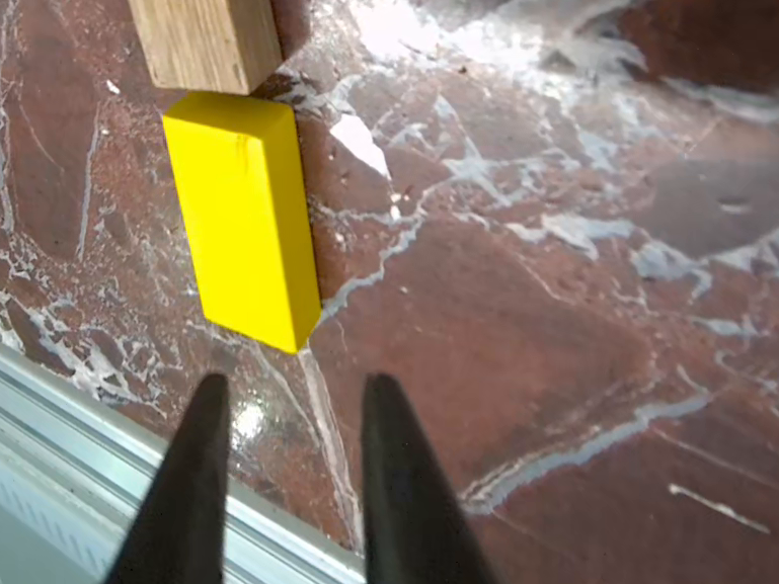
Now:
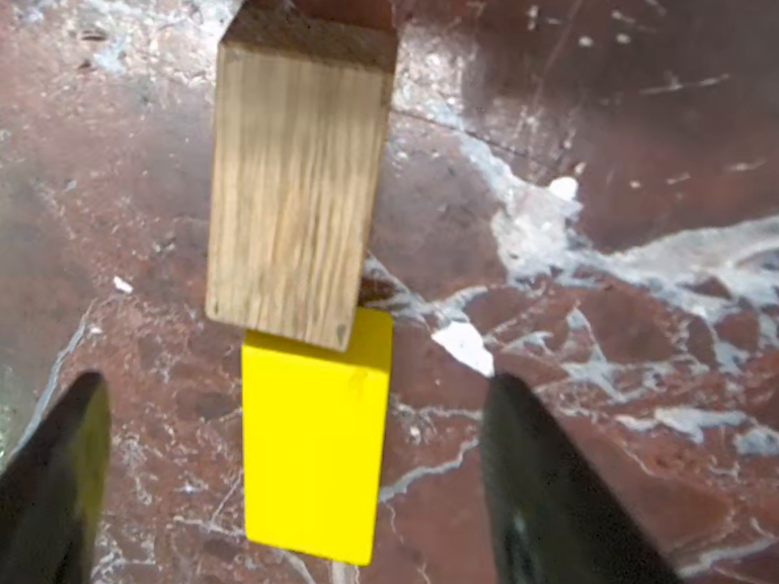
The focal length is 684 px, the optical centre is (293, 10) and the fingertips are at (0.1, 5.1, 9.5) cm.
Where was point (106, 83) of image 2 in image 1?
out of view
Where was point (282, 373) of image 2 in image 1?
[193, 143]
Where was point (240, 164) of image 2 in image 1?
out of view
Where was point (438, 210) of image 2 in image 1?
out of view
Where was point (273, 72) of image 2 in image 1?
out of view
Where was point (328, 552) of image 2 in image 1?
[273, 342]
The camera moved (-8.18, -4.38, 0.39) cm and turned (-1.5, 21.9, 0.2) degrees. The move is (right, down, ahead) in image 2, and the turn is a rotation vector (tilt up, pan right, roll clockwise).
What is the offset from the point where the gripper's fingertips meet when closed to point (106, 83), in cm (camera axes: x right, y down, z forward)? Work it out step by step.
Same point in image 1: out of view, so can't triangulate
Depth: about 13.9 cm
Right of the camera = (x - centre x) * depth / focal length = (106 - 293) * 13.9 / 684 = -3.8 cm
Down from the camera = (y - centre y) * depth / focal length = (83 - 10) * 13.9 / 684 = 1.5 cm
Offset = (right, down, depth) - fingertips = (-3.8, 1.5, 13.9) - (0.1, 5.1, 9.5) = (-3.9, -3.6, 4.4) cm
Between the fingers? no
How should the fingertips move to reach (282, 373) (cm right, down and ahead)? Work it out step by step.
Same point in image 1: (193, 143)
Lens distortion: small
Without the rotation = (193, 143) rotated by (1.5, -21.9, -0.2) degrees = (-103, 143)
Disparity in x = -103 - 282 = -385 px
Pixels from centre = -103 - 293 = -396 px
Depth = (focal length * move right - pixels from centre * move ahead) / disparity = (684 * (-8.18) - (-396) * 0.39) / (-385) = (-5595.12 - (-154.44)) / (-385) = -5440.68 / (-385) = 14.1 cm
Right of the camera: about -0.2 cm
Down from the camera: about 7.0 cm
Offset = (right, down, depth) - fingertips = (-0.2, 7.0, 14.1) - (0.1, 5.1, 9.5) = (-0.3, 1.9, 4.6) cm
Between the fingers? no
